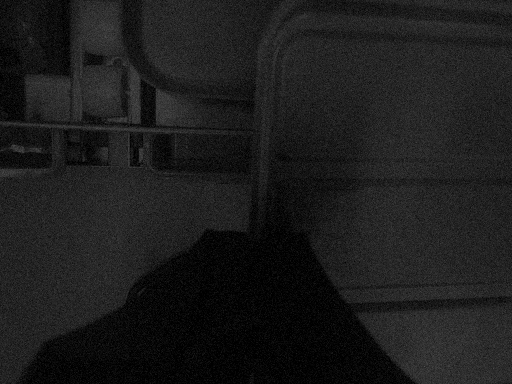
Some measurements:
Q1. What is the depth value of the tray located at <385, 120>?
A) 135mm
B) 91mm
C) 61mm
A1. A

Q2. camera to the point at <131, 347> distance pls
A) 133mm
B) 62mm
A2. B

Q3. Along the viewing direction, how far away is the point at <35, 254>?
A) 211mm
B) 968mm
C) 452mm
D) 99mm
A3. B

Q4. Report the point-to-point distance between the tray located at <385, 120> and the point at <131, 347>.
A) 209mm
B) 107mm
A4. B

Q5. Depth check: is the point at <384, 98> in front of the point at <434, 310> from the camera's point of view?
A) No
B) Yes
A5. B

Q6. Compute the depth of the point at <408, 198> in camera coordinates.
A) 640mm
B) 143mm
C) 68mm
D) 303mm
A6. B

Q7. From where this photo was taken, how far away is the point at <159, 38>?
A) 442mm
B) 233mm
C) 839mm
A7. B

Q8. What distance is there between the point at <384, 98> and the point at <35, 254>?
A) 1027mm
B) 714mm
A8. A

